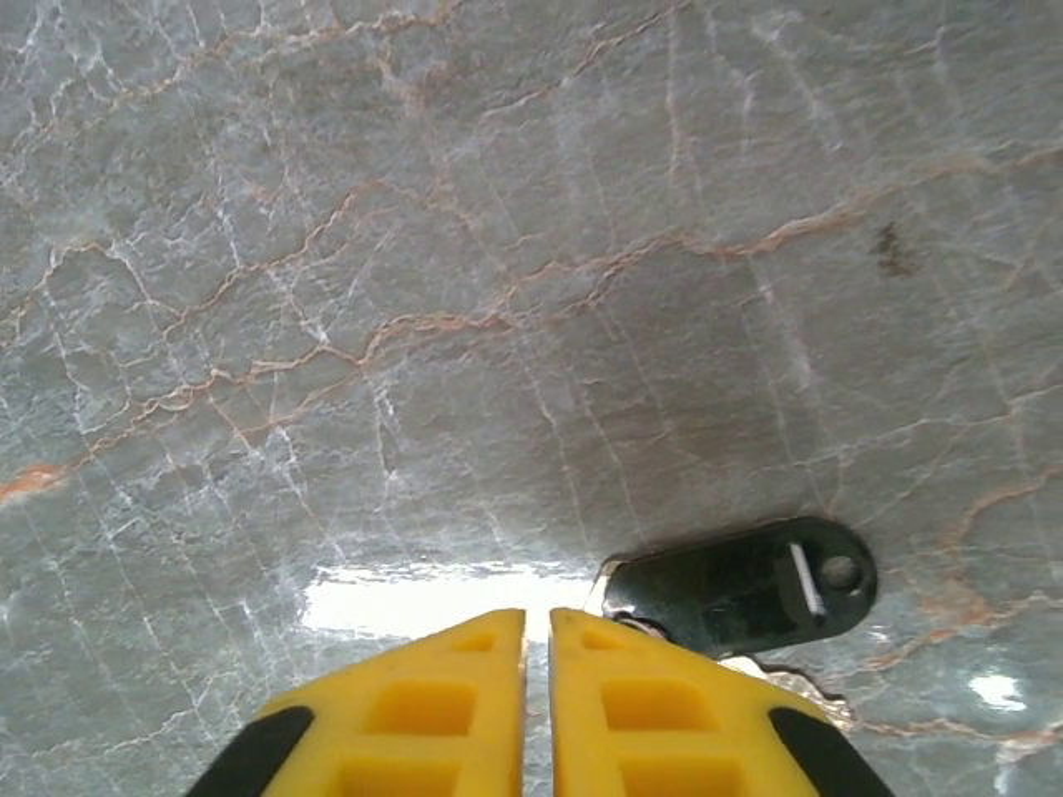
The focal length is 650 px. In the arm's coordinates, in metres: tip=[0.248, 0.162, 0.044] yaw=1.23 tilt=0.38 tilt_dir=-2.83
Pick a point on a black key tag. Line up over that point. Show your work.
Black key tag: pixel (748, 590)
Spot straight below the gripper: (579, 553)
Offset right in the image ≈ 0.031 m
Offset up in the image ≈ -0.004 m
Image right, in the arm's axes = (cos(yaw), sin(yaw)) = (cos(1.23), sin(1.23)) = (0.334, 0.942)
Image up, in the arm's axes = (-sin(yaw), cos(yaw)) = (-0.942, 0.334)
Move = offset right * image right + offset up * image up = 0.031 * (0.334, 0.942) + (-0.004) * (-0.942, 0.334) = (0.014, 0.028) m
Goal = tip + move = (0.248, 0.162) + (0.014, 0.028) = (0.262, 0.190) m
Distance to move = sqrt(0.014^2 + 0.028^2) = 0.031 m
Already lined up (within 0.02 m)? 0.031 >= 0.02, so no
